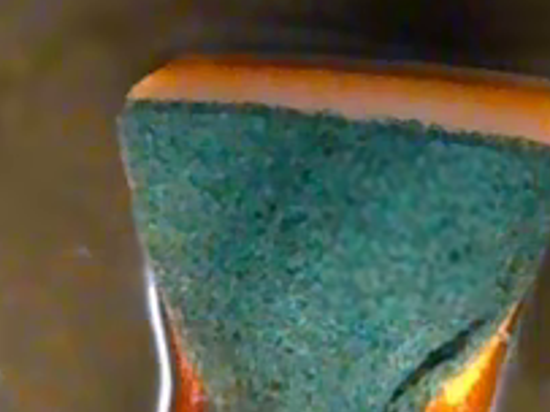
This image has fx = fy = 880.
Q: Does the point at column 386, row 340 sit beyond the 20 centimeters mark from the camera? Reply YES or NO.
A: NO
Q: What's the straight distance from the green-and-orange sponge at column 337, row 410 over to the point at column 36, row 285? Report lengths in cm. Tell me briefly.
A: My estimate is 6.3 centimeters.
Q: Would you say the point at column 361, row 182 is behind the point at column 218, row 47, depth-wise, from the camera's view? Reply YES or NO.
A: NO
Q: How far apart, point to point, are the point at column 478, row 66 and the point at column 218, row 47? Report lengths in cm. Tell me briefly.
A: Approximately 3.8 centimeters.
Q: Roughly how far is the point at column 361, row 182 from the point at column 513, row 79 in the actual scene? Report lengths in cm. Tell me briefly.
A: 4.2 centimeters or so.
Q: Please give distance of the point at column 348, row 210 from the point at column 386, row 340. Report lengths in cm. Tell me briefly.
A: Just about 1.7 centimeters.
